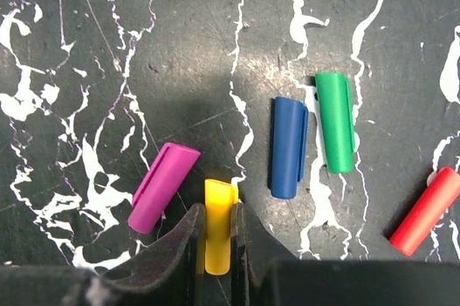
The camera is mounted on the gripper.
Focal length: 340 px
The estimate for the length of the red cap at pixel <446, 186> is 4.1 centimetres.
The width across the red cap at pixel <446, 186> works out to 1.1 centimetres.
The 3D distance between the red cap at pixel <446, 186> and the yellow cap at pixel <222, 194> comes to 9.6 centimetres.
The yellow cap at pixel <222, 194> sits 14.3 centimetres from the camera.
